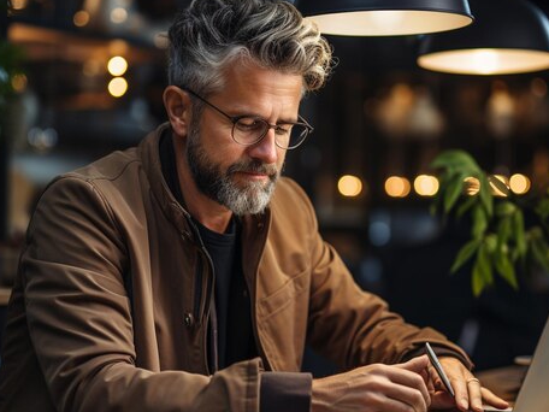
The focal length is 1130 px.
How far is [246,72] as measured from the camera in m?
2.22

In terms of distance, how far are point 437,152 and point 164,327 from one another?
26.9 feet

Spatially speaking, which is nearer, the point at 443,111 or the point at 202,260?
the point at 202,260

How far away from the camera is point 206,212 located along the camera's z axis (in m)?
2.37

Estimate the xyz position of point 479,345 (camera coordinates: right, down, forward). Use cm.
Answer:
(93, 63, 515)

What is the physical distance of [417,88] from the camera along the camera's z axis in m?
9.86

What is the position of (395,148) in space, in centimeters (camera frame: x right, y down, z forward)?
(109, -52, 1025)

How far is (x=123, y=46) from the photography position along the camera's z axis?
6.94m

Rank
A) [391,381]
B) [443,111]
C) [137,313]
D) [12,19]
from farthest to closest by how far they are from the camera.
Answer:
[443,111], [12,19], [137,313], [391,381]

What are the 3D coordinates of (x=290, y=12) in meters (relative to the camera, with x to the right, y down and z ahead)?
(0.03, -0.39, 2.28)

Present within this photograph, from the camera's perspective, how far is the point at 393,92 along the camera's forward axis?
9.82m

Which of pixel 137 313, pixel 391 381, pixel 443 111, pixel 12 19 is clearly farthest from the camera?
pixel 443 111

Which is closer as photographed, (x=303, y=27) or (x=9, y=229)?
(x=303, y=27)

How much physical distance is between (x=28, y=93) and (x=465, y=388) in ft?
17.4

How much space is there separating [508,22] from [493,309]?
2.52m

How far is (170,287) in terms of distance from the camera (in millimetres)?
2186

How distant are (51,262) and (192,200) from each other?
467 millimetres

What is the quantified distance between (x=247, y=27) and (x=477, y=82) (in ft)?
25.7

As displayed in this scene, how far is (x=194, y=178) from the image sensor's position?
231 cm

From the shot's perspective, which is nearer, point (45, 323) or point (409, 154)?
point (45, 323)

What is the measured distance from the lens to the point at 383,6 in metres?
2.16

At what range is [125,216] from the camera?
6.90ft

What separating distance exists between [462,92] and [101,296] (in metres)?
8.25
